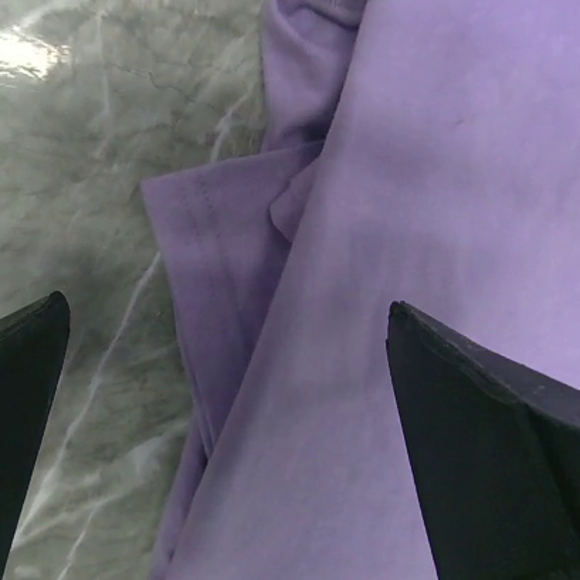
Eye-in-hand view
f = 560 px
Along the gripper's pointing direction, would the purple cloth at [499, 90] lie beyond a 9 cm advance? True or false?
false
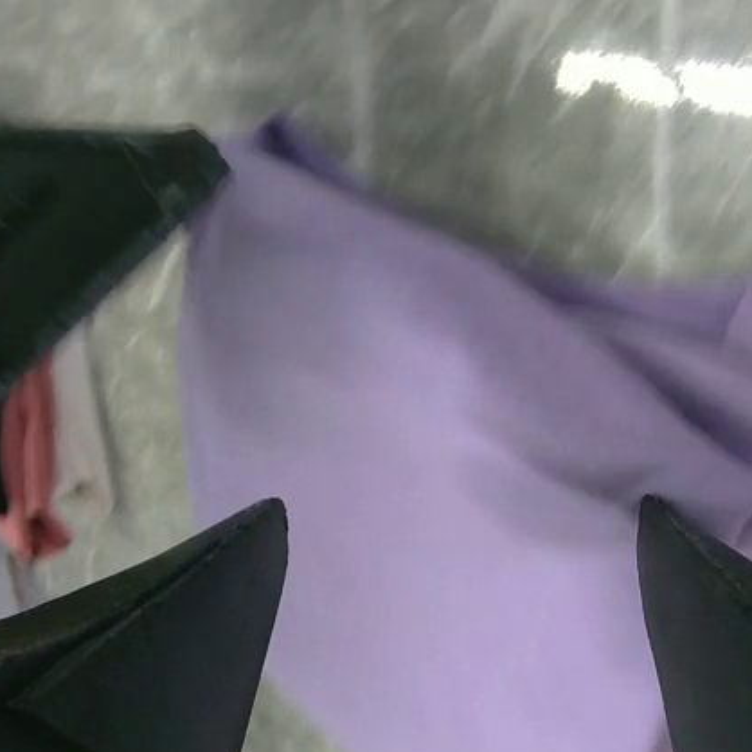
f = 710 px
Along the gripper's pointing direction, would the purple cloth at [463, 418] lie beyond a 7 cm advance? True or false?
false
